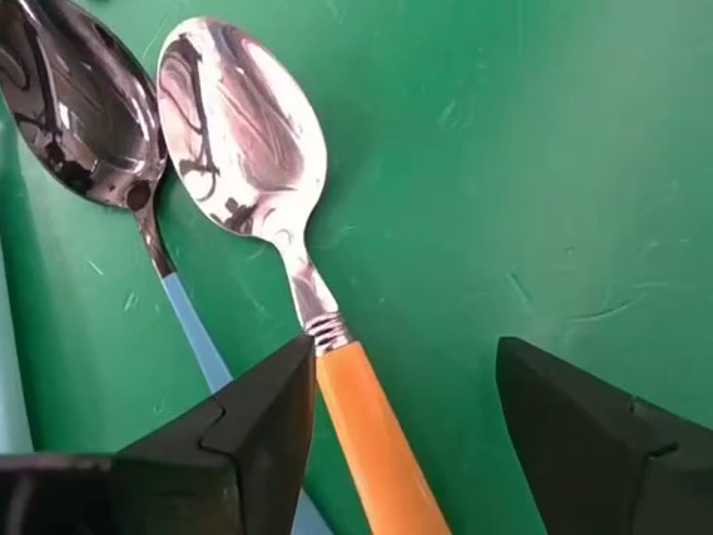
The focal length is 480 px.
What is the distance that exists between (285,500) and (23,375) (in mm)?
105

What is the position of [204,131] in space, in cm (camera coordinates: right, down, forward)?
(-4.0, -3.6, 12.7)

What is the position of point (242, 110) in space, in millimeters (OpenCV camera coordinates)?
(-29, -40, 124)

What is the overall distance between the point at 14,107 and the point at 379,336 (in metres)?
0.12

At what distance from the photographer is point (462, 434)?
0.12 m

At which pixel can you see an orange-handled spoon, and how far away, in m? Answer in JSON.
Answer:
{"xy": [274, 223], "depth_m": 0.128}

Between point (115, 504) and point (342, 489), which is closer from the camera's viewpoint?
point (115, 504)

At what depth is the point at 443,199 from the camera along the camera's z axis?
130 mm

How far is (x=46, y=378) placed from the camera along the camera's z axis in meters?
0.14

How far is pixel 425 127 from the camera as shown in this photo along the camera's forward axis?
0.14 meters

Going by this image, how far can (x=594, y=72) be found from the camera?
0.13m

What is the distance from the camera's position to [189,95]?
0.415 feet

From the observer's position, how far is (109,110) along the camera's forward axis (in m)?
0.14

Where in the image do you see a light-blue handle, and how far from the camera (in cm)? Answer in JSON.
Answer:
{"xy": [195, 330], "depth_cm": 13.2}

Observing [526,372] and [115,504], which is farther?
[526,372]

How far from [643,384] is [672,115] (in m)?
0.07

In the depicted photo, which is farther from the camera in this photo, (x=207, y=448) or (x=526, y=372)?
(x=526, y=372)

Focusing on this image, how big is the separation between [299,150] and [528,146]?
0.201ft

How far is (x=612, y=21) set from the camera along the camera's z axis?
13.4 centimetres
